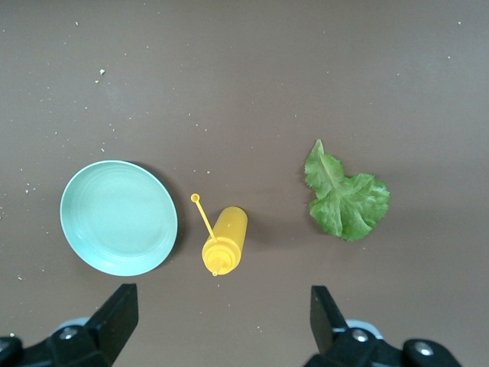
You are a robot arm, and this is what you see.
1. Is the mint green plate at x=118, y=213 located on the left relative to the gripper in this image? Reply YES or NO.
YES
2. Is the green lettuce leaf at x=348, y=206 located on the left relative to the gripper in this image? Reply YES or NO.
NO
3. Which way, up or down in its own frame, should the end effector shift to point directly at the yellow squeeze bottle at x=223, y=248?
down
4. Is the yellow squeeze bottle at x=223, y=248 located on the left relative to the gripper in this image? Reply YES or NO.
YES
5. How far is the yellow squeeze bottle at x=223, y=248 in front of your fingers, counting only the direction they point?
180 mm
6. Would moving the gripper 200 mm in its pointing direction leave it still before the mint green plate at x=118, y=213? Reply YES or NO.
YES
